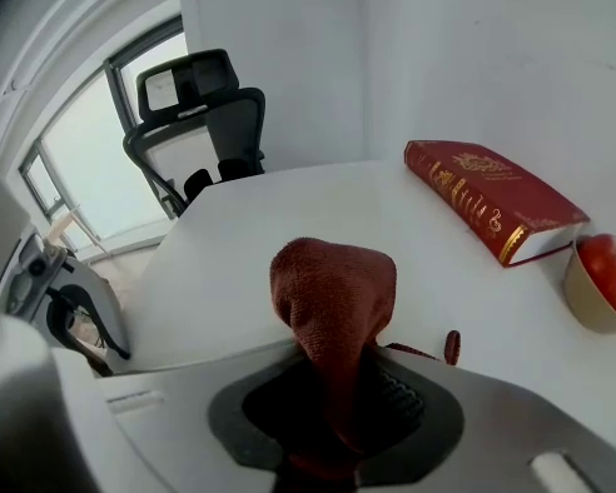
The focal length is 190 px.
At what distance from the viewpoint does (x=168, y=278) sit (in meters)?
0.21

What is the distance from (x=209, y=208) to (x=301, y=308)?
1.017 ft

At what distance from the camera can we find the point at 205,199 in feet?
1.18

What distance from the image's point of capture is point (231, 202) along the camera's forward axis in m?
0.33

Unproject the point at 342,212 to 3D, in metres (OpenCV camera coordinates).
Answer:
(0.045, -0.046, 0.245)

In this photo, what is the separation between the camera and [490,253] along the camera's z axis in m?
0.15

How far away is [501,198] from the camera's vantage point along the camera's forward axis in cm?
13.7

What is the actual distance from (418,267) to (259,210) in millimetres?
229

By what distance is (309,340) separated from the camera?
0.08 m

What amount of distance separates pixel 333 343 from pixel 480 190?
222mm

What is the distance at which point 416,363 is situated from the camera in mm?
65

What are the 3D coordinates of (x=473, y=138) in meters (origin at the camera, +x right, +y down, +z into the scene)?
(0.353, -0.249, 0.287)

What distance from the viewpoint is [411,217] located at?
0.21m

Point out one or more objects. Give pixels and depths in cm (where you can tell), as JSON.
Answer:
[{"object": "red hardback book", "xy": [492, 199], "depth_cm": 13.9}, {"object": "red apple", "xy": [605, 277]}, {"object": "red cloth", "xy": [331, 303], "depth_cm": 8.6}]

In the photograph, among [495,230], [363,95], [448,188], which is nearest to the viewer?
[495,230]

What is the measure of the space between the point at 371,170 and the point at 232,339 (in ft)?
1.11

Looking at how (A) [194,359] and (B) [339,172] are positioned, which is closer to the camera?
(A) [194,359]

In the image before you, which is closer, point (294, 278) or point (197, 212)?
point (294, 278)
